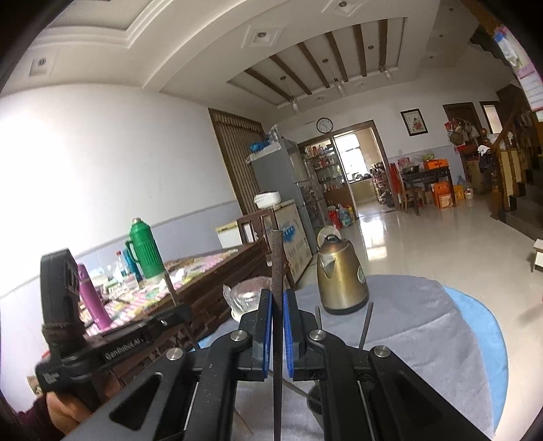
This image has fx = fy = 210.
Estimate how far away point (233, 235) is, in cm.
195.3
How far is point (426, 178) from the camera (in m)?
3.126
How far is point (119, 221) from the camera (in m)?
1.298
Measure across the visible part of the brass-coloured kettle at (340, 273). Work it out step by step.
Physical span ≈ 13.7 cm
Endpoints: (317, 279), (362, 268)
Apparent span = sqrt((362 - 317)^2 + (279 - 268)^2) = 46 px
